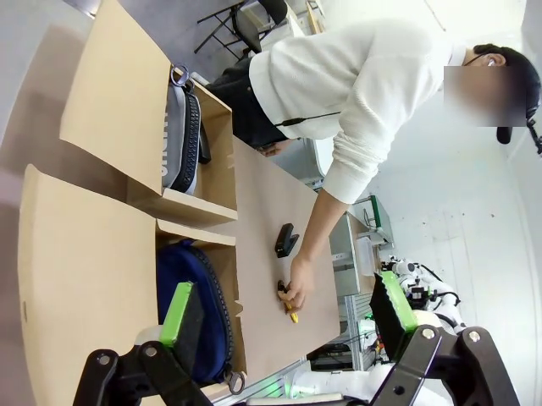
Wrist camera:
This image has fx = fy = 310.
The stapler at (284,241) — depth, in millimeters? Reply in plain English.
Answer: Relative to the camera, the stapler at (284,241) sits at a depth of 846 mm.
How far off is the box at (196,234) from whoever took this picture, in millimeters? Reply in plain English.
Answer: The camera sees the box at (196,234) at a depth of 448 mm.
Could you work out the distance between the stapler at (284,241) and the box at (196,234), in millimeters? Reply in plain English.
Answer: The direct distance between the stapler at (284,241) and the box at (196,234) works out to 428 mm.
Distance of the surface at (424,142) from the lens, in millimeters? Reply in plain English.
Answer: The range from the camera to the surface at (424,142) is 2894 mm.
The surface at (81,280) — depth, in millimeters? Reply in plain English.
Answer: The image puts the surface at (81,280) at a depth of 237 mm.
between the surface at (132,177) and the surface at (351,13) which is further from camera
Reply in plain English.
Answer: Comparing the surface at (351,13) and the surface at (132,177), the more distant object is the surface at (351,13).
